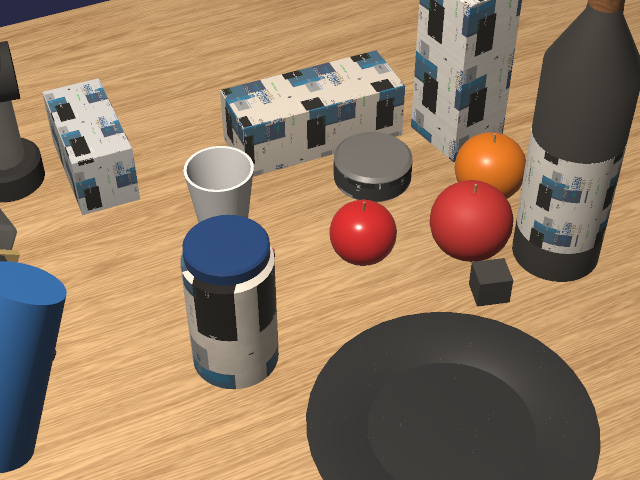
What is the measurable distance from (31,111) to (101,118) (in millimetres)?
168

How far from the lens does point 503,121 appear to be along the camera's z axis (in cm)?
125.2

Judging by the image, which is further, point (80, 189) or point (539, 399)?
point (80, 189)

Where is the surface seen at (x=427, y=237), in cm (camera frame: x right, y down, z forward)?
(11.2, -0.3, 115.7)

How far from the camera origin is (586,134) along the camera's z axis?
0.980 m

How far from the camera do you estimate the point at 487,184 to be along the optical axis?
1109 mm

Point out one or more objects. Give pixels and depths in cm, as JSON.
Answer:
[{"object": "can", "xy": [372, 166], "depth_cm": 118.5}, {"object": "cup", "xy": [219, 176], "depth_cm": 115.8}]

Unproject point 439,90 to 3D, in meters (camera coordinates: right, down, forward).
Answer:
(0.130, -0.162, 1.206)

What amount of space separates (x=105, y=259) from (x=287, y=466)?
31.5cm

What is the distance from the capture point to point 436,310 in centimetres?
108.5

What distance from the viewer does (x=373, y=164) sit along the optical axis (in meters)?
1.187

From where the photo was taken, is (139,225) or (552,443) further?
(139,225)

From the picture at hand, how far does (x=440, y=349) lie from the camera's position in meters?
1.039

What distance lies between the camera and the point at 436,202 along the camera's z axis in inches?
43.71

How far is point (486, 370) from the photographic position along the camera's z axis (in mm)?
1026

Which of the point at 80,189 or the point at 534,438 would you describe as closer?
the point at 534,438

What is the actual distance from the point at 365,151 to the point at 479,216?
0.178 meters

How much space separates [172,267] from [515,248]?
348 millimetres
